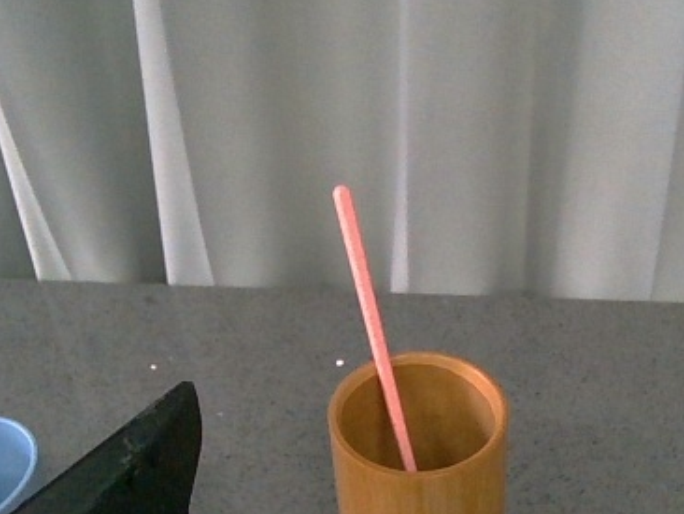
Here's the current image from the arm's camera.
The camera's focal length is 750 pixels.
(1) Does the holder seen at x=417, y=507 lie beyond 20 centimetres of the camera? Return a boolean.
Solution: true
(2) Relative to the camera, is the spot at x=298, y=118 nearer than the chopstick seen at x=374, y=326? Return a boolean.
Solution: false
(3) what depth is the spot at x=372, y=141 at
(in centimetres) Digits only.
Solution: 61.0
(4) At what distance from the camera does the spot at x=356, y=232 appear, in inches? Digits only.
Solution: 14.2
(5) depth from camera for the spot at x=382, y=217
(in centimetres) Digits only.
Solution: 64.1
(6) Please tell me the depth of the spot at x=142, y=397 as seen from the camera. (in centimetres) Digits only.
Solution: 56.5
